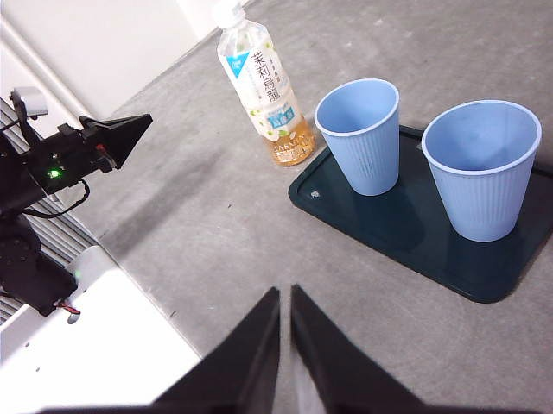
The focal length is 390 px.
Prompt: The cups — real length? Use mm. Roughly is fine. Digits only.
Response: 121

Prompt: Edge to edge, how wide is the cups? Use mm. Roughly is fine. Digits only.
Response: 73

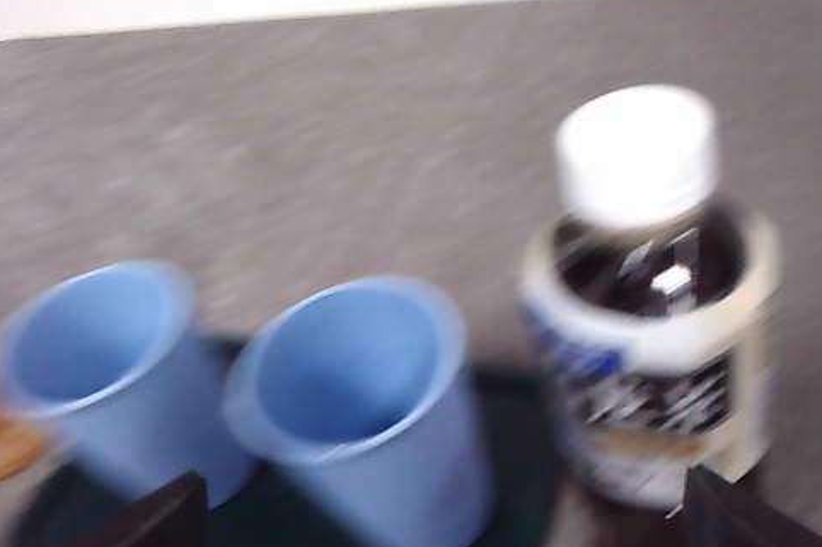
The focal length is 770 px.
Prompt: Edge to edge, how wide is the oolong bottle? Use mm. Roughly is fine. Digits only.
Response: 60

